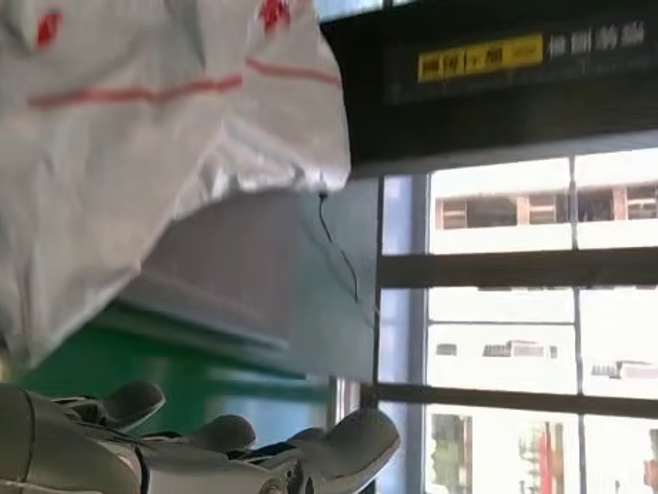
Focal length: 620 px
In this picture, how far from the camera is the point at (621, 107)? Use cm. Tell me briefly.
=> From the viewpoint of this photo, the point at (621, 107) is 47.5 centimetres away.
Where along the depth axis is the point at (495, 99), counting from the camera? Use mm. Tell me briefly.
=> The distance between the lens and the point at (495, 99) is 505 millimetres.
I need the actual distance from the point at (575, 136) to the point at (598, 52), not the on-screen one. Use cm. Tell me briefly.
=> The distance of the point at (575, 136) from the point at (598, 52) is about 6.5 centimetres.
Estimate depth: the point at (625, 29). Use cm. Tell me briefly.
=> The range from the camera to the point at (625, 29) is 48.6 centimetres.
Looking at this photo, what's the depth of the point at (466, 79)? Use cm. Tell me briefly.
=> The camera is separated from the point at (466, 79) by 51.6 centimetres.
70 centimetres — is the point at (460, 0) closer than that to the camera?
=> yep
